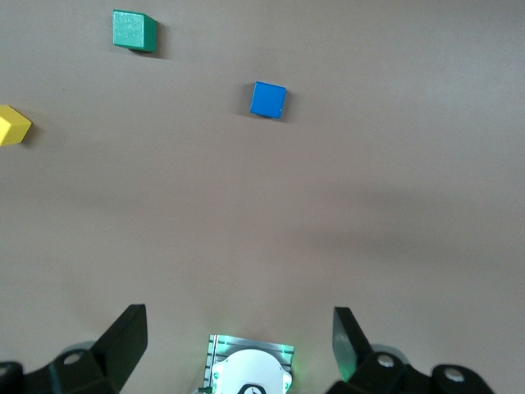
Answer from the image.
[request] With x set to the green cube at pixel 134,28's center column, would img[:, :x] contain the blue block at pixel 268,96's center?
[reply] No
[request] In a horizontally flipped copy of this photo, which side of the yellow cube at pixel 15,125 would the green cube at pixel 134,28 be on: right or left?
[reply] Left
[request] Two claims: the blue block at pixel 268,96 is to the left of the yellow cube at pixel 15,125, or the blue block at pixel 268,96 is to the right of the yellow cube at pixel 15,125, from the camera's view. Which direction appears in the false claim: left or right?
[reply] Left
